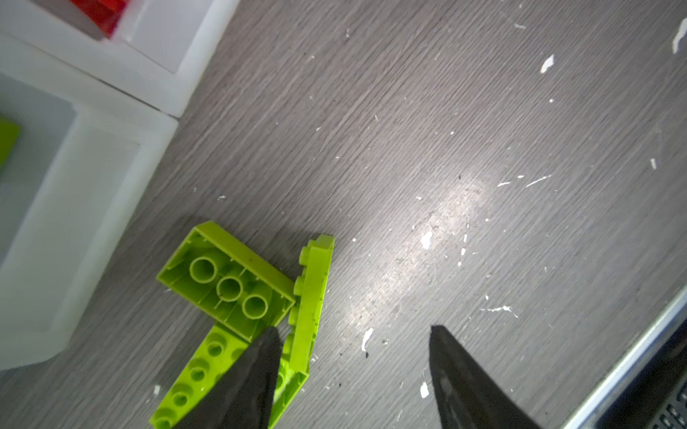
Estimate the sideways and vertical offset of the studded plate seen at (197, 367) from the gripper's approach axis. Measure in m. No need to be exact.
0.08 m to the left; 0.04 m down
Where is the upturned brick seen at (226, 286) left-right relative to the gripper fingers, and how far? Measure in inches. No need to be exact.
3 in to the left
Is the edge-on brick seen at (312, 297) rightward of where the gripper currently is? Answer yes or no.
no
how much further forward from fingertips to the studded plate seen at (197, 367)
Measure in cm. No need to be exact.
2 cm
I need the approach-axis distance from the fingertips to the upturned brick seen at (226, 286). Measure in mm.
38 mm
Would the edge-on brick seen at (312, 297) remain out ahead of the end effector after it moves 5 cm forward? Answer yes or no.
no
